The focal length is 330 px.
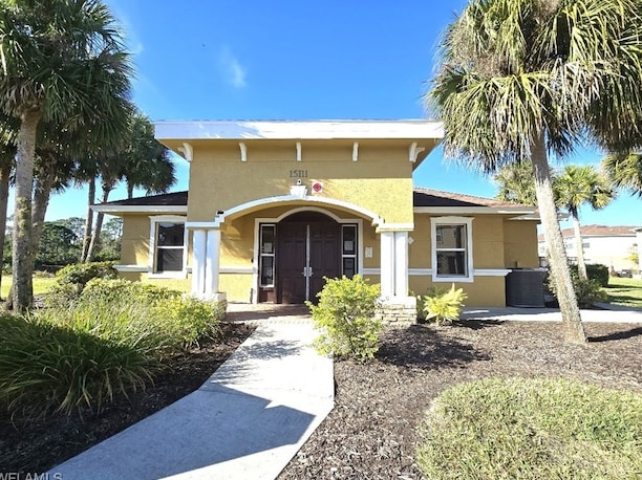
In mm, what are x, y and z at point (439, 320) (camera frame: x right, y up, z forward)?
(2662, -1814, 7464)

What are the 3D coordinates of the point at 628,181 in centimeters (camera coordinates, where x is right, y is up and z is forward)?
(1036, 196, 1121)

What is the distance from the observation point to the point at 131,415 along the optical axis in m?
3.46

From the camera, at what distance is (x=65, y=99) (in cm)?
662

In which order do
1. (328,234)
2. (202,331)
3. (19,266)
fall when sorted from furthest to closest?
(328,234) > (19,266) > (202,331)

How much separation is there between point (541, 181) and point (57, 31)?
10222mm

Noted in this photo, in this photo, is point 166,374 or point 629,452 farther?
point 166,374

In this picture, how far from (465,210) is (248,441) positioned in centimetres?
883

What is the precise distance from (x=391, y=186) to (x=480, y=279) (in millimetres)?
4619

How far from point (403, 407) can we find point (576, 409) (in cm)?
178

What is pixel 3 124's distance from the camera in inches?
308

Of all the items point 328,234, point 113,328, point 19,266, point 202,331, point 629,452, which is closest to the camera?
point 629,452

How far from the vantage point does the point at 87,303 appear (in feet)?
17.7

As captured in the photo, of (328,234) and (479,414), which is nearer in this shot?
(479,414)

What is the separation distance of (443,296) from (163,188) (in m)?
16.9

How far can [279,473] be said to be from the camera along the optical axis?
2.63 metres

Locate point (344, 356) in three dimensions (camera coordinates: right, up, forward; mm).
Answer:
(376, -1877, 5280)

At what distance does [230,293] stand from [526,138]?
8.42 metres

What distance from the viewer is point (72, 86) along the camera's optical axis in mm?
6808

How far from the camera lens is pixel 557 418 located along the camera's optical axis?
3353 millimetres

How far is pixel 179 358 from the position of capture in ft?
16.8

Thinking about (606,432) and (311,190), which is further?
(311,190)

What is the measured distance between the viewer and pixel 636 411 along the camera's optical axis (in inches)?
136
